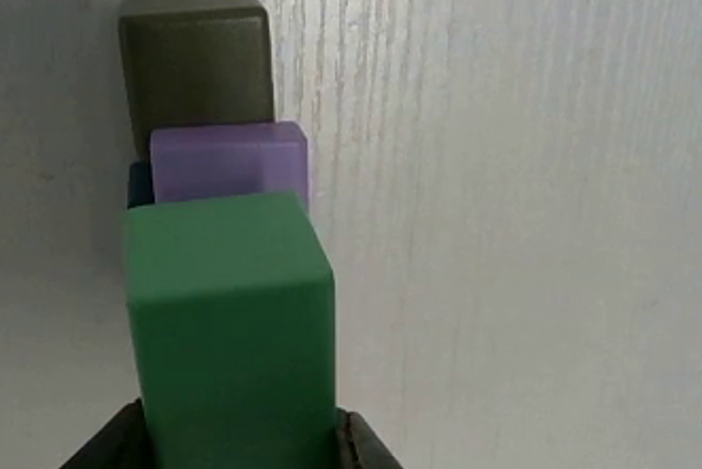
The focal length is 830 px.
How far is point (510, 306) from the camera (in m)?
0.234
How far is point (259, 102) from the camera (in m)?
0.166
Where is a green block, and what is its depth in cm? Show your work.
Pixel: (227, 276)
Opposite edges: (143, 392), (335, 368)
Apparent size = sqrt((335 - 143)^2 + (392 - 368)^2) = 193 px
Real size: about 3.0 cm
Depth = focal length * real size / apparent size = 830 * 3.0 / 193 = 12.9 cm
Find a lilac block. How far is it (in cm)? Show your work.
Pixel: (204, 162)
Opposite edges: (153, 164), (306, 164)
Apparent size = 306 - 153 = 153 px
Real size: about 2.9 cm
Depth = focal length * real size / apparent size = 830 * 2.9 / 153 = 15.7 cm
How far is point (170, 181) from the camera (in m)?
0.158
